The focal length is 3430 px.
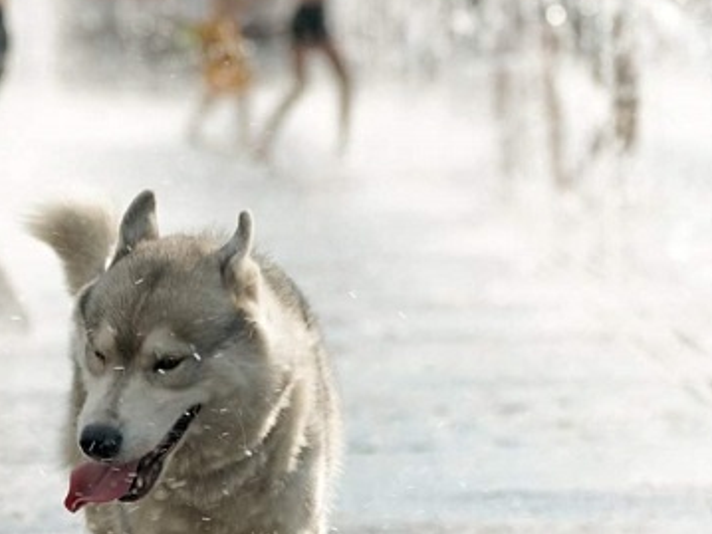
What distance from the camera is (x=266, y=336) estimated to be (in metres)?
5.78

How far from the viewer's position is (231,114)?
3153cm

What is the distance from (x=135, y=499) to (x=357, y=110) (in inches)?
1140

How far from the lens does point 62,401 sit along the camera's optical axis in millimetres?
11201

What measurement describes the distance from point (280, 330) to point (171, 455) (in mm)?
339

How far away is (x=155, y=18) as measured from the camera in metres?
51.2

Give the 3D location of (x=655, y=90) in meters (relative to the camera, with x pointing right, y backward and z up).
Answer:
(3.06, -35.47, 1.81)

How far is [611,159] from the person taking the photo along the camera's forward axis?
2052 cm

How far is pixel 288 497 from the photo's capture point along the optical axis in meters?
5.89

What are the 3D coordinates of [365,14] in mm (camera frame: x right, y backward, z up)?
(129, -45246, 3312)

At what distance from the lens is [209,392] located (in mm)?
5698

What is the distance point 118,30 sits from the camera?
5084 centimetres

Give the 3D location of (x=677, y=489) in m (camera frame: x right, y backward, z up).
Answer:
(0.86, -9.28, -0.60)

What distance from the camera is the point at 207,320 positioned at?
569cm
